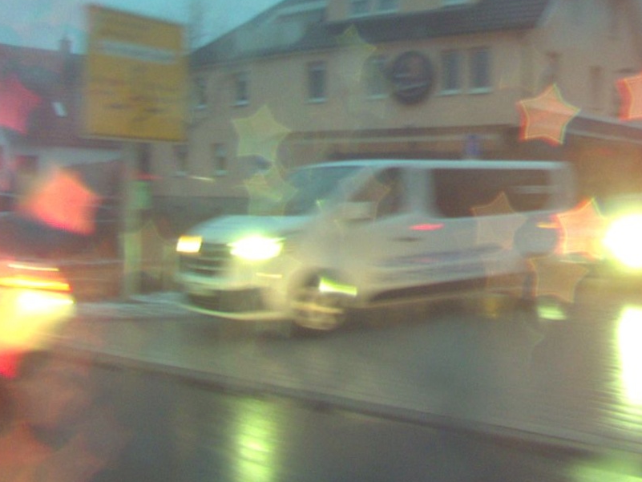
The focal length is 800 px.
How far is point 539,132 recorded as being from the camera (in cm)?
2110

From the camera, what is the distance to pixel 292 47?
28.1 m

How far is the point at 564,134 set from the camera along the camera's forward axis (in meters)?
25.8

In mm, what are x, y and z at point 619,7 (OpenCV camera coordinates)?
(11154, -8485, 29416)

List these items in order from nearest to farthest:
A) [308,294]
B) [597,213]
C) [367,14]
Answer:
1. [308,294]
2. [597,213]
3. [367,14]

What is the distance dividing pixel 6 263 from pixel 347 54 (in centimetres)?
2317

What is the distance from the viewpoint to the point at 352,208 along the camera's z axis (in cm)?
868

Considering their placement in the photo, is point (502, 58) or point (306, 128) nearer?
point (502, 58)

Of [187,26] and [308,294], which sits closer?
[308,294]

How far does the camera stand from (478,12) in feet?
81.6

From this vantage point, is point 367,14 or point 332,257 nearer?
point 332,257

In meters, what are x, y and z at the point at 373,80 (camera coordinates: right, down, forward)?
(1.79, -5.34, 27.11)

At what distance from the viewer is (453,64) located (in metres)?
28.8

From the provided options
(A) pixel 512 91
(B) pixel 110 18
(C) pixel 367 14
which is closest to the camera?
(B) pixel 110 18

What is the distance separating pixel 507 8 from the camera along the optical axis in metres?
24.2

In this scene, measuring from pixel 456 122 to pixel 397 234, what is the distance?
1292 cm

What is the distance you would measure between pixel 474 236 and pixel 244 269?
3.12 meters

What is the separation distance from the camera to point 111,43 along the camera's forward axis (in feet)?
35.9

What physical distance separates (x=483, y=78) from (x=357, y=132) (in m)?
5.12

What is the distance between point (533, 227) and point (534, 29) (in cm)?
1555

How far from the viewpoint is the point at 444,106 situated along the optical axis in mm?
25267

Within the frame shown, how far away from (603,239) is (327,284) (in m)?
6.18

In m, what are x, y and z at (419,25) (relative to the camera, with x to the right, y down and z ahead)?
(3.22, -6.84, 25.66)
